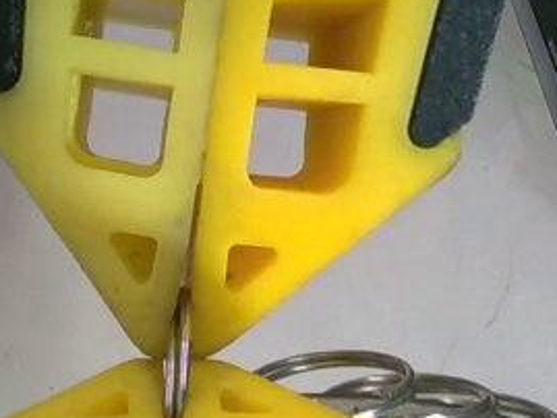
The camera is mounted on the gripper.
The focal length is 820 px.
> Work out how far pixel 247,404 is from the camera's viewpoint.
8.4 centimetres.
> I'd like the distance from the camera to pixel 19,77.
7.4 centimetres.
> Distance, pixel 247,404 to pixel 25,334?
24.8 centimetres.
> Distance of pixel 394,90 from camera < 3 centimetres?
No.
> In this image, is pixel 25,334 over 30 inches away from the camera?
No.
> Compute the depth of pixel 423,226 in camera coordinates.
34.8 centimetres.
